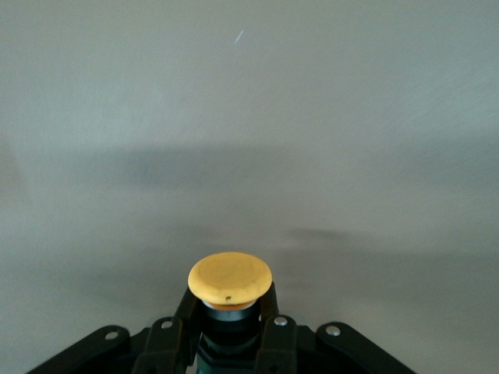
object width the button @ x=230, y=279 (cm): 4.0
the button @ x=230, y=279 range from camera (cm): 14.4
